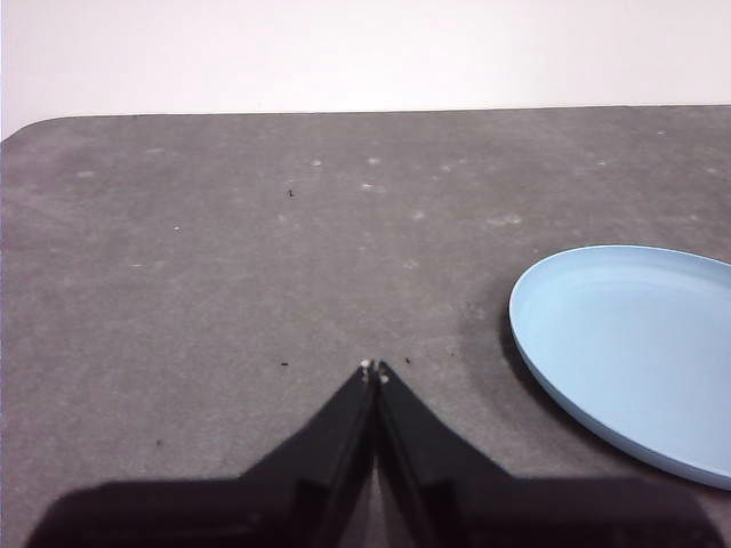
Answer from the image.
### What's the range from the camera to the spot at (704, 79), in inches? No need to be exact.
The depth is 31 in.

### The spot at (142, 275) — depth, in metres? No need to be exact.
0.38 m, roughly.

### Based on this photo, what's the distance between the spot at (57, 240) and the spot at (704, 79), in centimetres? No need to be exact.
Somewhere around 88 cm.

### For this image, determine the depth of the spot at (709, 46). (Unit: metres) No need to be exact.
Looks like 0.76 m.

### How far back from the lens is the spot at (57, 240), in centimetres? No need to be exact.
Depth: 42 cm.

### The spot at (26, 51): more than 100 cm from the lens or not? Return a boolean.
false

